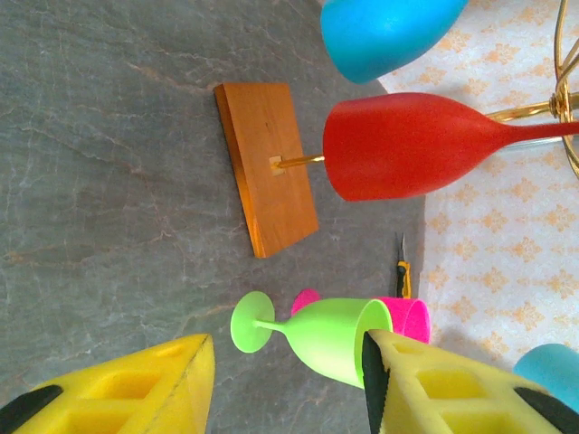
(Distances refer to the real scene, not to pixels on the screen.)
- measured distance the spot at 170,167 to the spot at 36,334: 0.187 m.
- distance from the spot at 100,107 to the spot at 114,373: 0.310 m.
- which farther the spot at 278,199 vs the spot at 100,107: The spot at 278,199.
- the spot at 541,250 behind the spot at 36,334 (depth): 0.488 m.
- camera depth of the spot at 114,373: 0.071 m.
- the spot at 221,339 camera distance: 0.407 m.
